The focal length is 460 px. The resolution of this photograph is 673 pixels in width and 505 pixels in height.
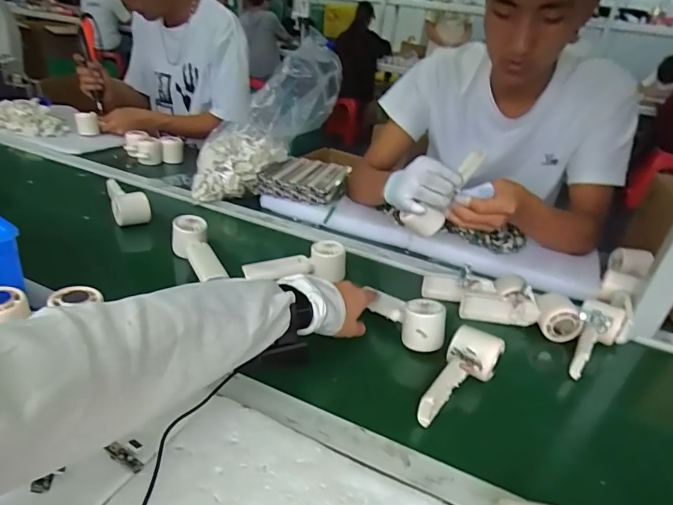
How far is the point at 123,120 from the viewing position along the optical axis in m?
1.275

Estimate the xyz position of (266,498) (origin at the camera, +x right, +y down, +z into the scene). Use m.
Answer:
(-0.061, 0.212, 0.371)

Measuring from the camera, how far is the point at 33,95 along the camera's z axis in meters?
1.299

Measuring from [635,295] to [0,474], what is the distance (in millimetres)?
832

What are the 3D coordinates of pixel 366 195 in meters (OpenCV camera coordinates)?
(0.059, -0.114, 0.978)

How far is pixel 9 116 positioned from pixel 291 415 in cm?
118.9

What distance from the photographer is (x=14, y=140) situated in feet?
3.623

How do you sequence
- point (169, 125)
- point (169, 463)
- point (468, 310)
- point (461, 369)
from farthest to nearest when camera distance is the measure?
point (169, 125)
point (468, 310)
point (461, 369)
point (169, 463)

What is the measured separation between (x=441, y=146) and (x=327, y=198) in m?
0.288

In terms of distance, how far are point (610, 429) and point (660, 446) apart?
0.065m

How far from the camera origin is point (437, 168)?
0.733 meters

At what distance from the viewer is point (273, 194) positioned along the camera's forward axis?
977 millimetres

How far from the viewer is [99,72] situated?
124.1 cm

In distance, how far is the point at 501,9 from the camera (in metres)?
0.799

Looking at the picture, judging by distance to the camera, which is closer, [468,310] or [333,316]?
[333,316]

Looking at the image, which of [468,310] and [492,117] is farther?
[492,117]

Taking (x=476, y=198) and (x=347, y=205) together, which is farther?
(x=347, y=205)

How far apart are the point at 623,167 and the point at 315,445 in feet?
2.690

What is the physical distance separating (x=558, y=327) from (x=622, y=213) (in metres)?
0.451

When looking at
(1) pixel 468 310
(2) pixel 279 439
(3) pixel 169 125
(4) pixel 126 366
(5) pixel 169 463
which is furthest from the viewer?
(3) pixel 169 125

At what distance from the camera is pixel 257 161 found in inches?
39.24

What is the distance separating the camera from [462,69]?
0.969 meters

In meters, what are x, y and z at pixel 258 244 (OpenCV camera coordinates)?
(-0.171, -0.014, 0.985)
